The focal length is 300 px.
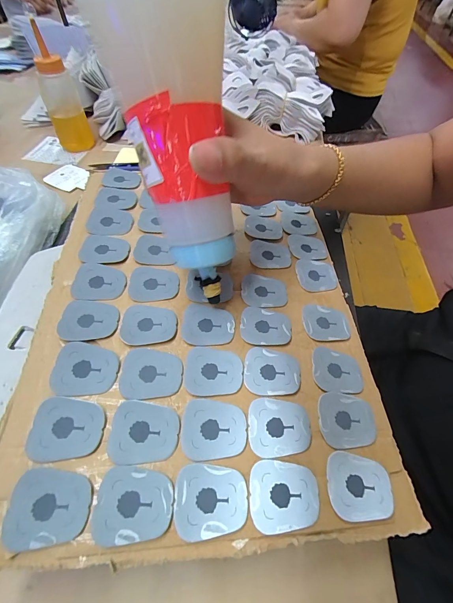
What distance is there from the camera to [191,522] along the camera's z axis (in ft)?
0.507

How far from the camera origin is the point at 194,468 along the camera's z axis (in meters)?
0.167

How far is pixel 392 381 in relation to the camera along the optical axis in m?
0.353

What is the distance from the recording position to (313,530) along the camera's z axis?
0.163 m

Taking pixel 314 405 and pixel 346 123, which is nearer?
pixel 314 405

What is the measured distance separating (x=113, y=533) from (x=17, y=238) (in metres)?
0.254

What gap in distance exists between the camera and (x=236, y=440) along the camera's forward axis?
17.9cm

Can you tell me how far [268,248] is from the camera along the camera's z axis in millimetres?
284

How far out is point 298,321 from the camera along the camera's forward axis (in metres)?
0.241

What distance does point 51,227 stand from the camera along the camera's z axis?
0.306 m

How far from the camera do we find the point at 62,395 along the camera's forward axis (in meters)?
0.181

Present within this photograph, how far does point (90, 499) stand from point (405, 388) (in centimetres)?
31.6

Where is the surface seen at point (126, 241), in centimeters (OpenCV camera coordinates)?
(-8.9, -5.3, 26.4)

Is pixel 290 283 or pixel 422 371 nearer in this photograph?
pixel 290 283

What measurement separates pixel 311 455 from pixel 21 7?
1768 mm

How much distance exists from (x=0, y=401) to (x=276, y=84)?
556 millimetres

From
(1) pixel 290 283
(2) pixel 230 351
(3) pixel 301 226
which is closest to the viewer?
(2) pixel 230 351

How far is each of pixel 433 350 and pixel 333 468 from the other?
0.215 meters

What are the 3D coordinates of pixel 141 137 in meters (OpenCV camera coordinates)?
(-0.046, -0.089, 0.162)

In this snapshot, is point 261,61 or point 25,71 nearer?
point 261,61

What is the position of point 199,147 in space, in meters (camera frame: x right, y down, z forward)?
(-0.014, -0.078, 0.152)

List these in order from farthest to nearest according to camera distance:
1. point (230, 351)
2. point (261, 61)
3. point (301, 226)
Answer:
1. point (261, 61)
2. point (301, 226)
3. point (230, 351)

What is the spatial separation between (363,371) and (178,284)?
15.7cm
